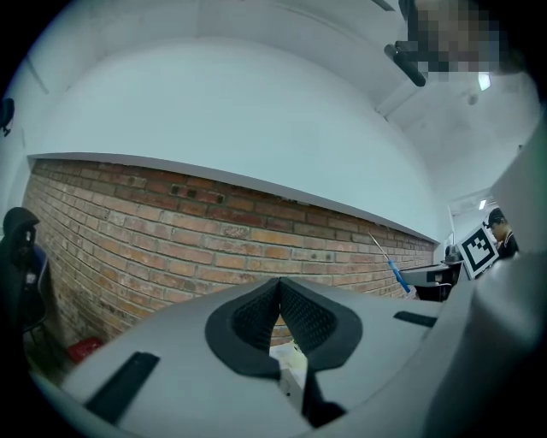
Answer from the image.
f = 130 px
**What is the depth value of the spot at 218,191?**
about 49.3 cm

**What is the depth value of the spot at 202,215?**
about 45.9 cm

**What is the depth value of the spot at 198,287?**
about 40.2 cm

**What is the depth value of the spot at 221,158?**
about 37.5 cm

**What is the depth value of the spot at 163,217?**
about 40.9 cm

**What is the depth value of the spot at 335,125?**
about 58.8 cm

